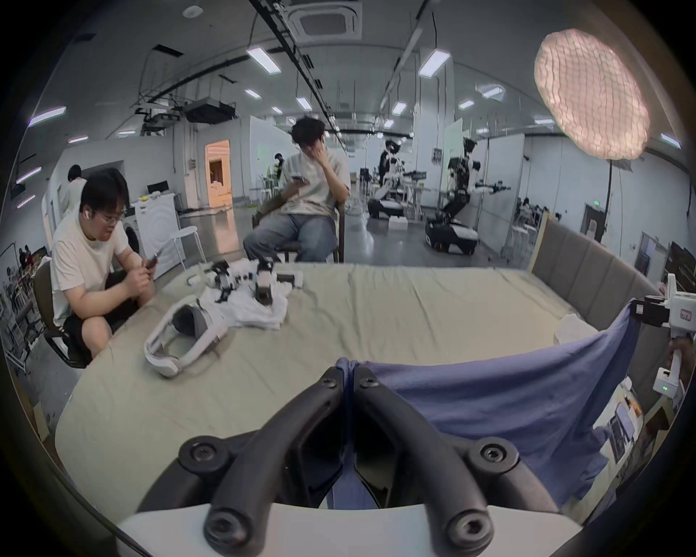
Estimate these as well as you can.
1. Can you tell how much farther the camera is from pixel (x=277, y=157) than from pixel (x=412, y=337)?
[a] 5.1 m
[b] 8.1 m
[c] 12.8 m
a
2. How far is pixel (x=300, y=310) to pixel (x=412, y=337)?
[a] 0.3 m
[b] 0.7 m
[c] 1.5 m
a
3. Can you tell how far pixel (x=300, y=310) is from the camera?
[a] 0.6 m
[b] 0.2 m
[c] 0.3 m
a
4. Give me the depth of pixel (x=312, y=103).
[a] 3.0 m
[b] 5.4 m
b
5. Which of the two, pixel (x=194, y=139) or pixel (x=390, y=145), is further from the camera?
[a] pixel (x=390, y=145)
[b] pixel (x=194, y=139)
b
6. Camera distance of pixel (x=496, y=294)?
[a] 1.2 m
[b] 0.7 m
b
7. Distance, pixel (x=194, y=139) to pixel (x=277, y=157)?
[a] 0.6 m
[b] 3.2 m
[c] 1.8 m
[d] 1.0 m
b
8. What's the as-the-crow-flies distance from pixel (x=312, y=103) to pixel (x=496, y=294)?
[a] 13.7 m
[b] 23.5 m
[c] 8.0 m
c
